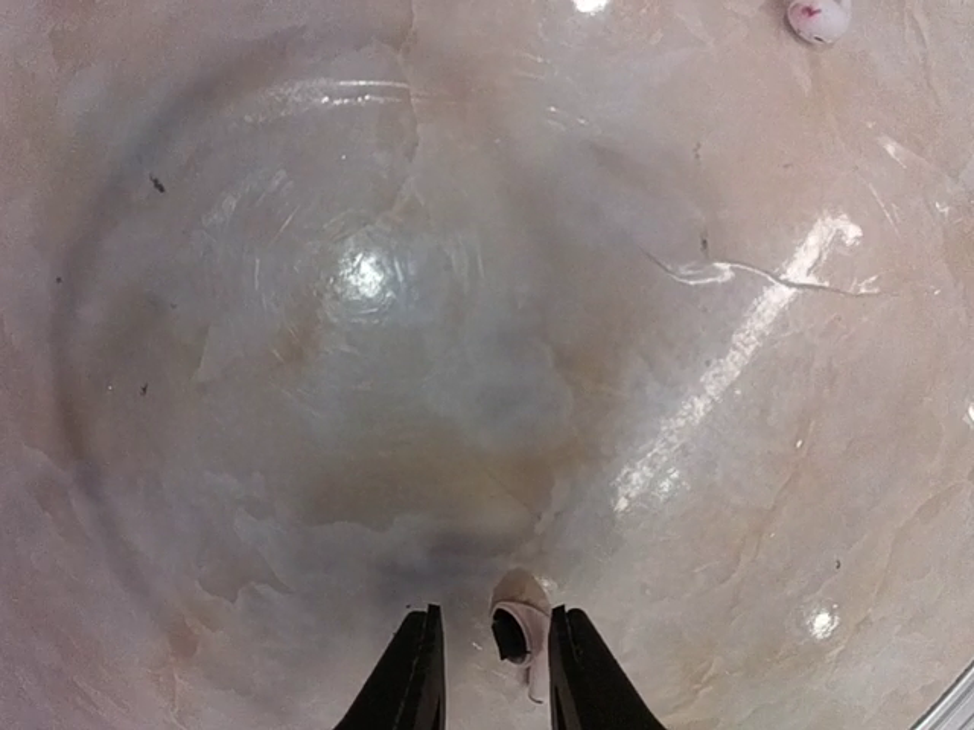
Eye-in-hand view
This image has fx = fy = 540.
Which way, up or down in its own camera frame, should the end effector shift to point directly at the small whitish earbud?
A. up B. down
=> A. up
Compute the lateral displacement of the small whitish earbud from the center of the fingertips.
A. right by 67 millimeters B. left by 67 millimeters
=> A. right by 67 millimeters
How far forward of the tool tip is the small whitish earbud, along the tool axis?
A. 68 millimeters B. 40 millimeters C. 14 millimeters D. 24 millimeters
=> B. 40 millimeters
